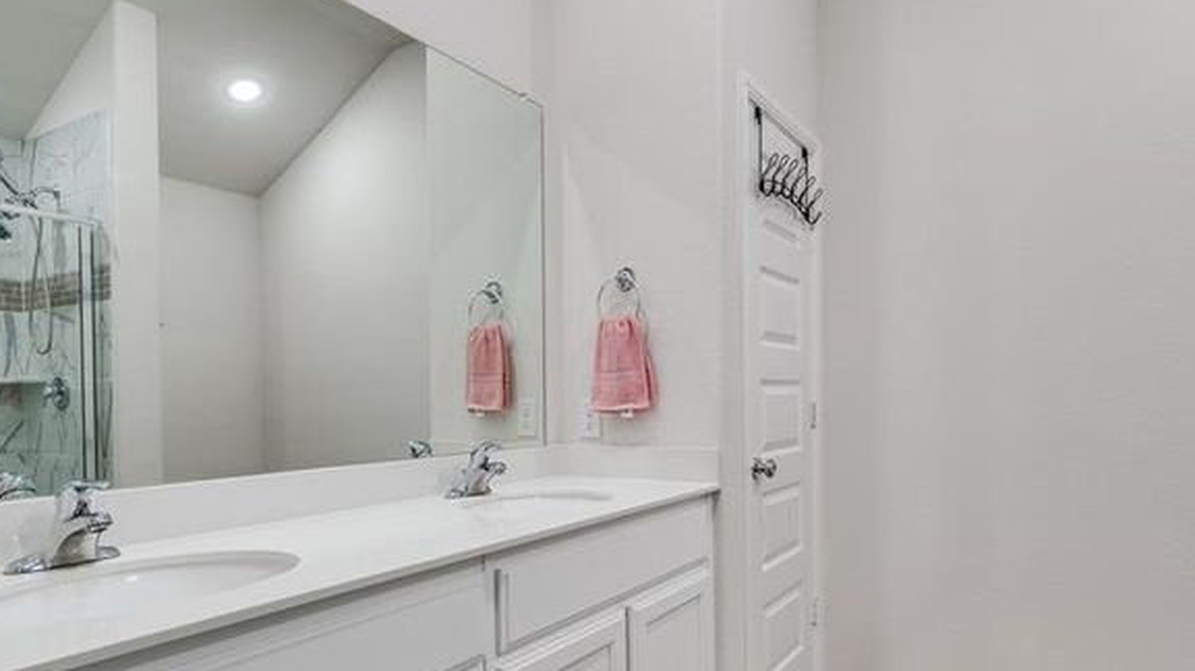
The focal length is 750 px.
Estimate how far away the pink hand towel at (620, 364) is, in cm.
217.0
